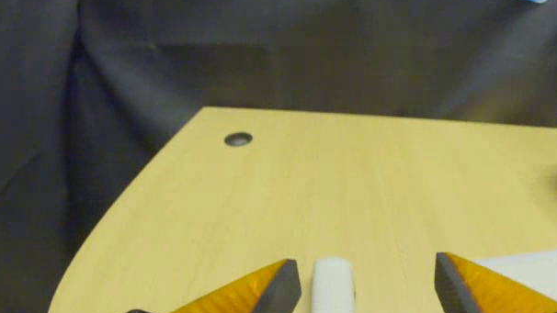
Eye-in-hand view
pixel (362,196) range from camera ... 0.397 m
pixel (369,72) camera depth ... 0.528 m
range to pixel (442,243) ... 0.305 m
